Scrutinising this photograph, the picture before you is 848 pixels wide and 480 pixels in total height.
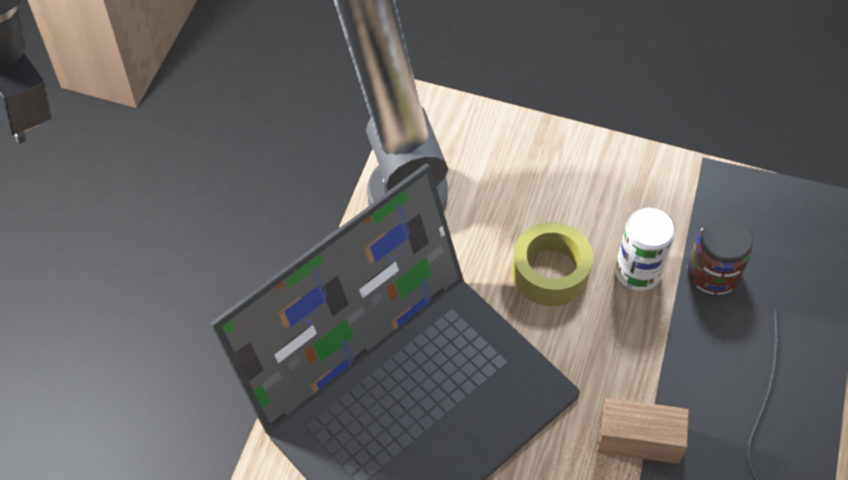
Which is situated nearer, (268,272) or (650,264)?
(650,264)

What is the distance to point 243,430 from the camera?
7.715 feet

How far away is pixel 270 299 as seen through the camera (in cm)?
157.4

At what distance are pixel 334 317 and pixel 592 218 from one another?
1.444ft

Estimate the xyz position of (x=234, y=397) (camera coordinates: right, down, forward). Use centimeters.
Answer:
(-35.5, 29.5, 238.7)

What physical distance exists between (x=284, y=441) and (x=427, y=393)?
0.656 ft

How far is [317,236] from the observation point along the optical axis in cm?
257.5

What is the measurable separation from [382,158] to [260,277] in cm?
84.1

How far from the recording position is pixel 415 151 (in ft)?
5.659

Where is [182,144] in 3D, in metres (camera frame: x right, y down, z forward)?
(-0.511, -0.202, 2.695)

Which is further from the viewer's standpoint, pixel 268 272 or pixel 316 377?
pixel 268 272

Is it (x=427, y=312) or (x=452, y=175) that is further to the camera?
(x=452, y=175)

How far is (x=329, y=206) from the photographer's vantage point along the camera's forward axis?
8.574 feet

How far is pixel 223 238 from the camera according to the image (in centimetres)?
257.2

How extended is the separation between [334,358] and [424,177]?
270mm

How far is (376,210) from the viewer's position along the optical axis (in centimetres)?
162.9

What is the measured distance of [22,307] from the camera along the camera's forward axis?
248.7 centimetres

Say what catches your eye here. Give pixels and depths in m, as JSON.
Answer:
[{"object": "jar", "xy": [720, 255], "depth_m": 1.722}]
